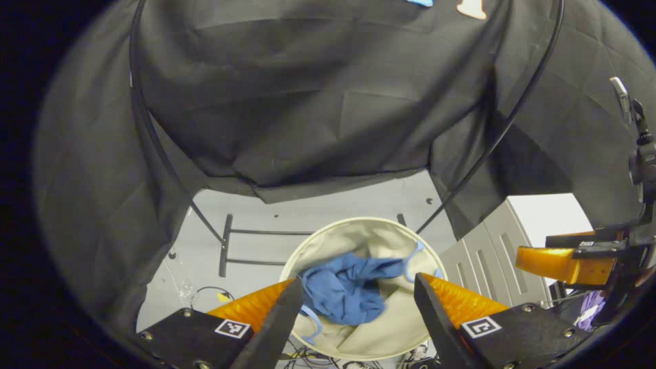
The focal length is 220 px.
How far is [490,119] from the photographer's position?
87.6 cm

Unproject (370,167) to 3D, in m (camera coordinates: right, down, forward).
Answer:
(0.231, -0.109, 1.182)

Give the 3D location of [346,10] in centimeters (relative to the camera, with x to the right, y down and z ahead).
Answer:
(3.8, -74.6, 57.2)

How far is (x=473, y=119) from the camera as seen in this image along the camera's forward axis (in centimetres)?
97.3

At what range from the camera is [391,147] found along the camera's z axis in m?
1.09

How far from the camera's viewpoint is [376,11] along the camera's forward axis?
57.1 cm

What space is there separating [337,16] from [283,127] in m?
0.59

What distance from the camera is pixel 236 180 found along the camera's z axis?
122.2 centimetres

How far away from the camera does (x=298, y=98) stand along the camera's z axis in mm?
836

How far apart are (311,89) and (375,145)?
1.500ft

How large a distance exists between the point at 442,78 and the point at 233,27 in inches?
37.67

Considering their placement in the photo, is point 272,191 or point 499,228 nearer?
point 499,228

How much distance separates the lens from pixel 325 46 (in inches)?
26.96

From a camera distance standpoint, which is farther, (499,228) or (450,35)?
(450,35)

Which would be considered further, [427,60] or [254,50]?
[427,60]

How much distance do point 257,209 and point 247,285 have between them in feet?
1.65

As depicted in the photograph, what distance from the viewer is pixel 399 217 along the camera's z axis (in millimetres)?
1185
